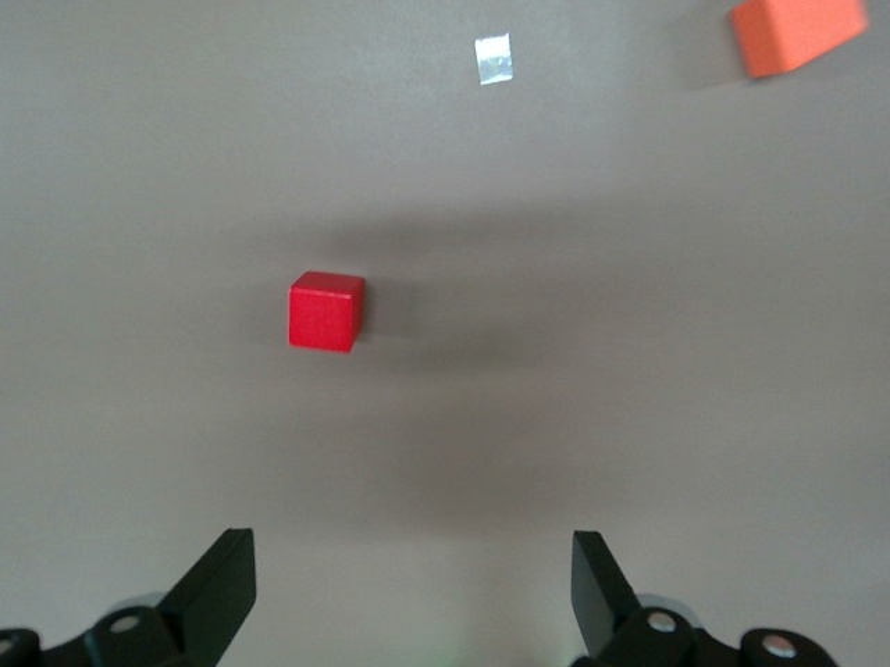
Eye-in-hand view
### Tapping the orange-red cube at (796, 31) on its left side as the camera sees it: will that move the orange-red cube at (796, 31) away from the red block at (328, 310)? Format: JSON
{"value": "yes"}

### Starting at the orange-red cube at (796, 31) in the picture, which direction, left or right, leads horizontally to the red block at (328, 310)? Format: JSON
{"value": "left"}

